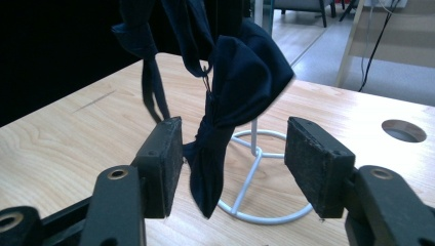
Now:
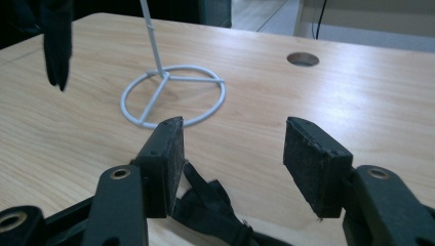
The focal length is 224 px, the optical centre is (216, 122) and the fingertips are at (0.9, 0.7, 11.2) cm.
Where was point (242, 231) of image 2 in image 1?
out of view
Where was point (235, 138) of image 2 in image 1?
out of view
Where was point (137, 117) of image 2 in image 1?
[230, 203]
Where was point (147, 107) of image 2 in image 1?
[240, 191]
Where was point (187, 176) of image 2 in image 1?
out of view
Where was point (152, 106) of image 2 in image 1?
[245, 190]
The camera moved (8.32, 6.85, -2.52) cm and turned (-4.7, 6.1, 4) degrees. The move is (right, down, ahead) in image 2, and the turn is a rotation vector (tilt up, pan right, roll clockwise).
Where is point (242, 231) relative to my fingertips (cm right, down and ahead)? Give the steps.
Match in image 1: out of view, so can't triangulate
Estimated depth ≈ 14.4 cm
Right of the camera = (x − centre x) × depth ÷ focal length = (242 − 216) × 14.4 ÷ 224 = 1.7 cm
Down from the camera = (y − centre y) × depth ÷ focal length = (231 − 122) × 14.4 ÷ 224 = 7.0 cm
Offset = (right, down, depth) − fingertips = (1.7, 7.0, 14.4) − (0.9, 0.7, 11.2) = (0.8, 6.3, 3.2) cm
Between the fingers? no
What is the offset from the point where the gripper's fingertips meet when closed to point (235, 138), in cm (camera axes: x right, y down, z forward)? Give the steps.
Match in image 1: out of view, so can't triangulate
Estimated depth ≈ 23.4 cm
Right of the camera = (x − centre x) × depth ÷ focal length = (235 − 216) × 23.4 ÷ 224 = 2.0 cm
Down from the camera = (y − centre y) × depth ÷ focal length = (138 − 122) × 23.4 ÷ 224 = 1.7 cm
Offset = (right, down, depth) − fingertips = (2.0, 1.7, 23.4) − (0.9, 0.7, 11.2) = (1.1, 1.0, 12.2) cm
Between the fingers? no
